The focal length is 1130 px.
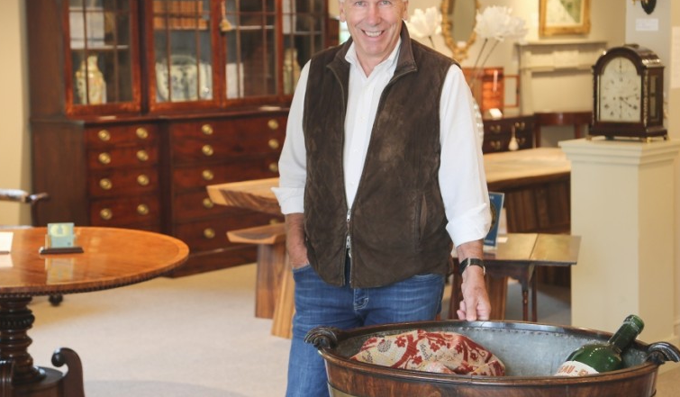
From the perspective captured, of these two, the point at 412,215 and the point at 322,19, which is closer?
the point at 412,215

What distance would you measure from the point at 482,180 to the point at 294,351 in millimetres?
567

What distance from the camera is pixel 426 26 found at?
5427 millimetres

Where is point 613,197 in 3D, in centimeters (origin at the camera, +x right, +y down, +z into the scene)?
(113, 0, 462)

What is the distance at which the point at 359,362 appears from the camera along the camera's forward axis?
1.72 meters

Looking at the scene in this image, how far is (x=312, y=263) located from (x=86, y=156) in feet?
13.2

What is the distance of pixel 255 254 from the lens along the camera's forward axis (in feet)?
23.6

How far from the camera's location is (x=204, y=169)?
6.83m

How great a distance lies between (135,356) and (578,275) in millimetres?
1960

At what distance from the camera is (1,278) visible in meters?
3.35

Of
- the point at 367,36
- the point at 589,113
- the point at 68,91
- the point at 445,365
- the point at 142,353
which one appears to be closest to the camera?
the point at 445,365

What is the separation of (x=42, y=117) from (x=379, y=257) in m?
4.53

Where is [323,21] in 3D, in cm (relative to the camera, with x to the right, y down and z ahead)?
(-11, -120, 759)

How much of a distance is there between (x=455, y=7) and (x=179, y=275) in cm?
339

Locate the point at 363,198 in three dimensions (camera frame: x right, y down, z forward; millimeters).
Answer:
(50, 0, 2393)

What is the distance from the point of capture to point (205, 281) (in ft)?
21.7

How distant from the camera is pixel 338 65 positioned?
248 centimetres

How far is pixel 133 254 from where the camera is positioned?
3664 millimetres

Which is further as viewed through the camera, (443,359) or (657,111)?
(657,111)

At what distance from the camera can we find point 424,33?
5440 millimetres

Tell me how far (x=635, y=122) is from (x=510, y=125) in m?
4.22

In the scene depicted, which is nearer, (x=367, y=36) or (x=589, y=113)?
(x=367, y=36)

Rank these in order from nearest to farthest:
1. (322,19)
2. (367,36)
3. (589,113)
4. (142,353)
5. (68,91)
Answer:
1. (367,36)
2. (142,353)
3. (68,91)
4. (322,19)
5. (589,113)
